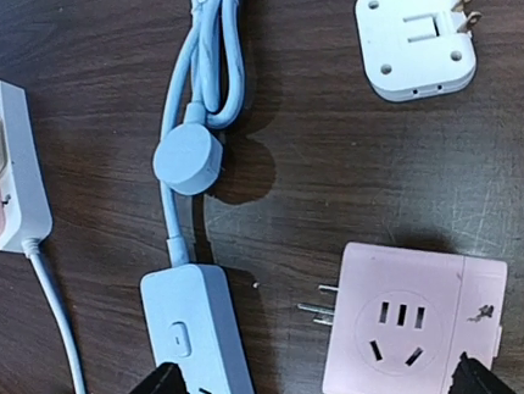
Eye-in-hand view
**At a constant speed, which of the pink adapter @ [412, 309] or the white adapter @ [416, 25] would the camera reach later if heading straight for it?**
the white adapter

**To centre the pink adapter @ [412, 309] in view, should the wrist camera pan right or left?**
right

**Which direction, left or right, would you tug the pink adapter @ [412, 309] to get it nearer the middle of the image?**
left

**Viewed in portrait after a clockwise quarter-turn, does the white adapter @ [416, 25] lie toward the top or bottom?**
bottom

**Is the white adapter @ [416, 25]'s pixel x-coordinate less than half the image width?**
no

